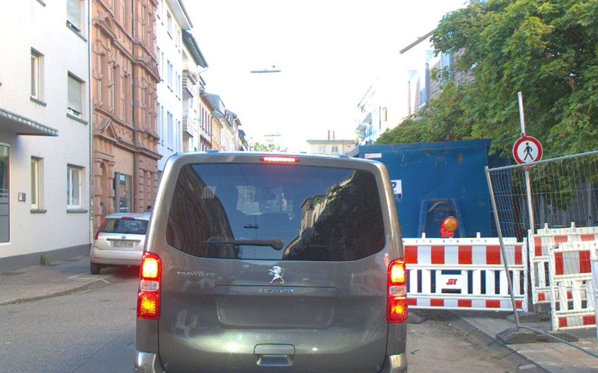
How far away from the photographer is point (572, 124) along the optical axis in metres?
9.74

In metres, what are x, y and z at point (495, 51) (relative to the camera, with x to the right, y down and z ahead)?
(2.95, -1.94, 11.25)

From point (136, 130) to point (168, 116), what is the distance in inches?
423

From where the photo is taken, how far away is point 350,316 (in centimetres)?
480

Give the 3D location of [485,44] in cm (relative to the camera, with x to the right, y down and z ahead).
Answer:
(285, -207, 1144)

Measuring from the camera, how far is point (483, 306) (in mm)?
10447

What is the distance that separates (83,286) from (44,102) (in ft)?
26.2

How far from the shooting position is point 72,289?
593 inches

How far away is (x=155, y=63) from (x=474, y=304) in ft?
99.4

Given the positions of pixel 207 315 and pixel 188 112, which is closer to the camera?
pixel 207 315

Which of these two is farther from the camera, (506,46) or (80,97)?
(80,97)

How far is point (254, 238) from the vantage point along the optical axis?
15.8 feet

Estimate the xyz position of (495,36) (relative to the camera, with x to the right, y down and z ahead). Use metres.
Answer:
(2.94, -2.15, 11.20)

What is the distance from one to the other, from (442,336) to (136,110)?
26.8m

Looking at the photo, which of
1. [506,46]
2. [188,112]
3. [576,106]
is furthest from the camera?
[188,112]

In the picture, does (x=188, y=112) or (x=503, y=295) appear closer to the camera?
(x=503, y=295)

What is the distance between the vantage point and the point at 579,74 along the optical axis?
40.6ft

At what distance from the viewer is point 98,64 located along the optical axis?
2742 cm

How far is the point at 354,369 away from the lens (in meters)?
4.70

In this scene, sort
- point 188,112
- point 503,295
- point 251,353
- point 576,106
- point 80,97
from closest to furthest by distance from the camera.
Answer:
point 251,353 → point 576,106 → point 503,295 → point 80,97 → point 188,112

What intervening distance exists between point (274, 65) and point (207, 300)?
1136 inches

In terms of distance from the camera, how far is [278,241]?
4.68 meters

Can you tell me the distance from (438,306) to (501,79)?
3959 mm
